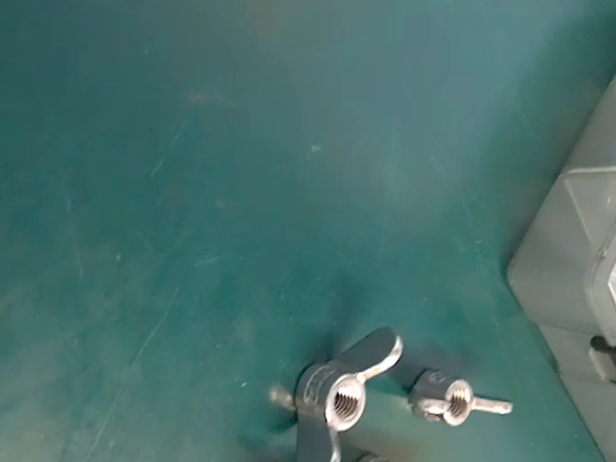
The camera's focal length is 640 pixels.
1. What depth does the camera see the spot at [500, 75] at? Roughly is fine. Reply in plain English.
In camera coordinates, the spot at [500, 75] has a depth of 27 cm.
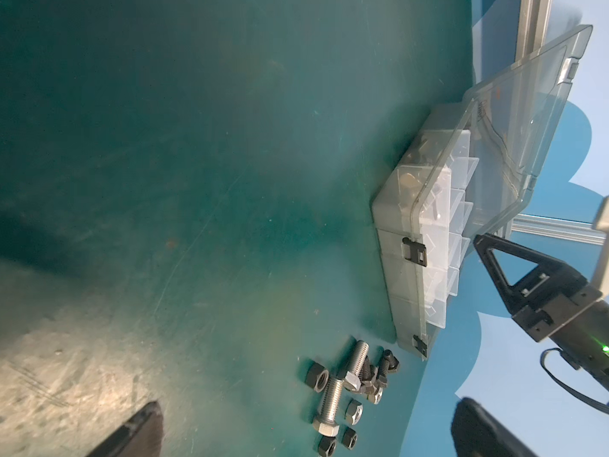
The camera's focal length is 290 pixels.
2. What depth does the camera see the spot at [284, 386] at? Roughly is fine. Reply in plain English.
In camera coordinates, the spot at [284, 386] has a depth of 23 cm.
